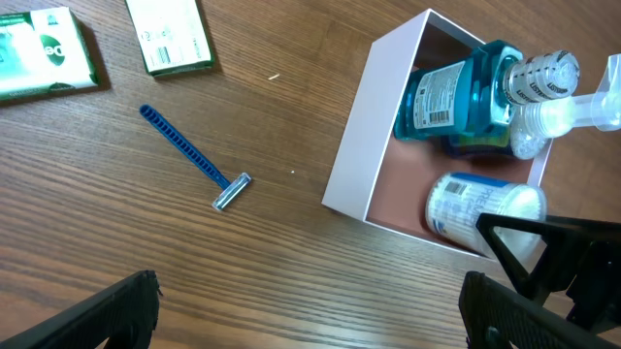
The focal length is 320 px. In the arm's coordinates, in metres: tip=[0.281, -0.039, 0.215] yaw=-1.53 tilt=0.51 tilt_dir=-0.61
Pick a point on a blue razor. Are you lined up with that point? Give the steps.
Blue razor: at (231, 188)
Where the gripper would land: (235, 198)
Gap right in the picture: about -0.005 m
Gap up in the picture: about 0.009 m
Picture right, in the arm's axes = (cos(yaw), sin(yaw)) = (cos(-1.53), sin(-1.53)) = (0.041, -0.999)
Picture up, in the arm's axes = (-sin(yaw), cos(yaw)) = (0.999, 0.041)
Move = gap right * picture right + gap up * picture up = -0.005 * (0.041, -0.999) + 0.009 * (0.999, 0.041) = (0.009, 0.005) m
New position = tip + move = (0.281, -0.039) + (0.009, 0.005) = (0.290, -0.034) m
Length of the move = sqrt(0.009^2 + 0.005^2) = 0.010 m
Lined up (within 0.02 m)? 0.010 < 0.02, so yes
